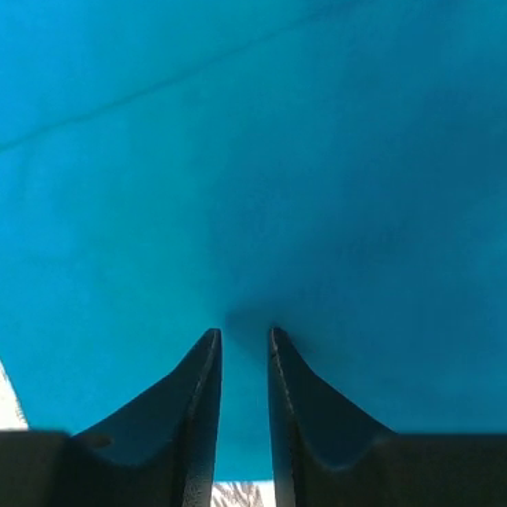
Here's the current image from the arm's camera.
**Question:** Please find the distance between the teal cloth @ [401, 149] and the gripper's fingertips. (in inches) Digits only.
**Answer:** 2.6

